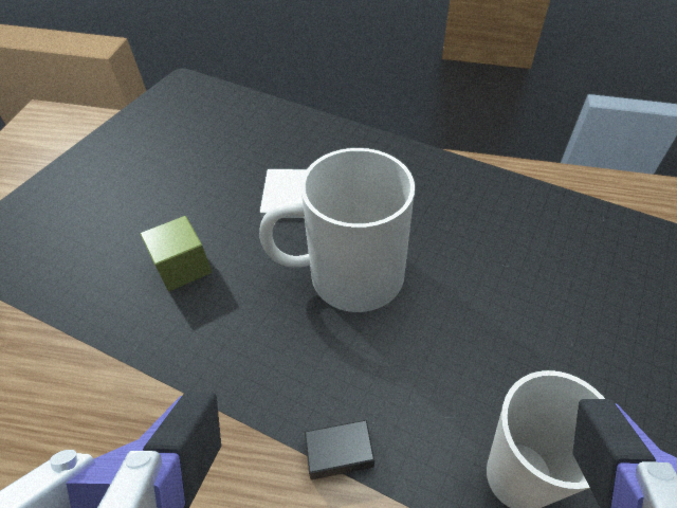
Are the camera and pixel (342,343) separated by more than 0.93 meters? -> No
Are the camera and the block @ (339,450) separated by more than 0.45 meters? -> No
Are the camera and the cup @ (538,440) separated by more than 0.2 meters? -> Yes
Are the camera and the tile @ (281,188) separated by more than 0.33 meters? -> Yes
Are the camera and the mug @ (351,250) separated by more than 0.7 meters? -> No
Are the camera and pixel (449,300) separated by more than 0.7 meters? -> No
